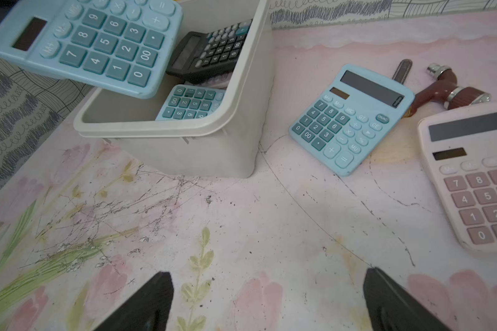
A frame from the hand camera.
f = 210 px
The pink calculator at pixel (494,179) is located 279 millimeters from the end effector's fingertips.
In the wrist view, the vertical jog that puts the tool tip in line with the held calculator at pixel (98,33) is 100 millimeters up.
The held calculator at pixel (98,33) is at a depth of 197 millimeters.
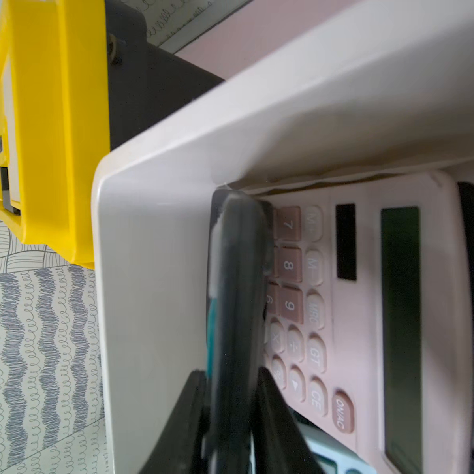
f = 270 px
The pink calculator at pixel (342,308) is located 58 millimeters from the end effector's fingertips.
